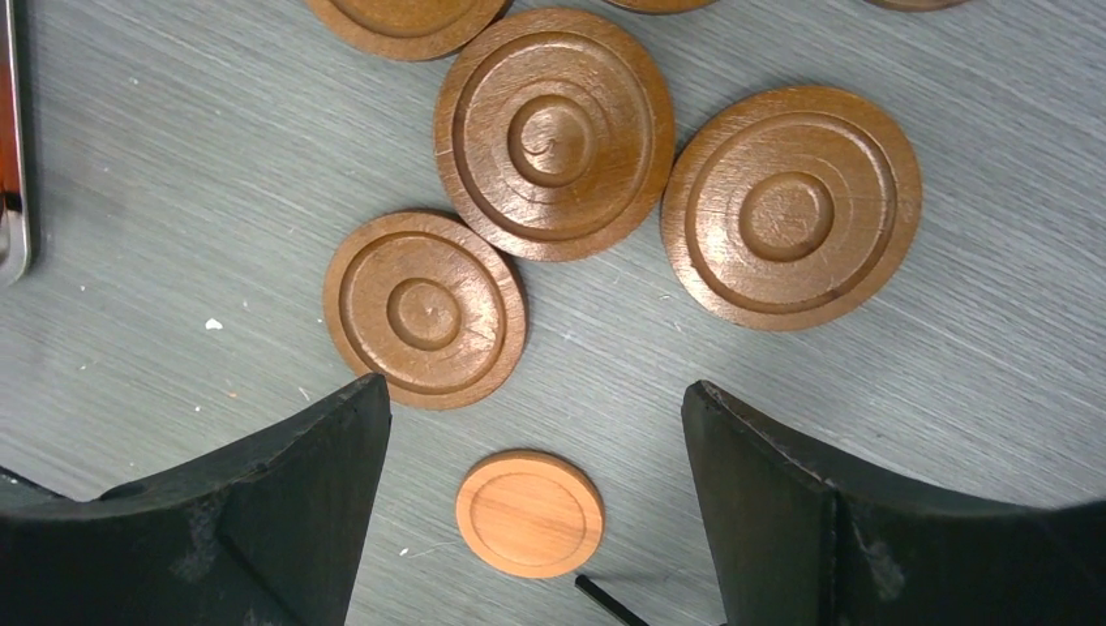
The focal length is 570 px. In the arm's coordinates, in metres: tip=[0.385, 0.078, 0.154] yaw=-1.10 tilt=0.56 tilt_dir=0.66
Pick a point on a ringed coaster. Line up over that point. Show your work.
Ringed coaster: at (793, 196)
Spot straight below the gripper: (573, 266)
Gap right in the picture ≈ 0.099 m
Gap up in the picture ≈ 0.037 m
Picture right, in the arm's axes = (cos(yaw), sin(yaw)) = (cos(-1.10), sin(-1.10)) = (0.454, -0.891)
Picture up, in the arm's axes = (-sin(yaw), cos(yaw)) = (0.891, 0.454)
Move = gap right · picture right + gap up · picture up = 0.099 · (0.454, -0.891) + 0.037 · (0.891, 0.454) = (0.078, -0.071) m
Target = tip + move = (0.385, 0.078) + (0.078, -0.071) = (0.463, 0.007) m
Distance to move = √(0.078² + (-0.071)²) = 0.105 m
Lined up before the move (within 0.02 m)? 0.105 ≥ 0.02, so no
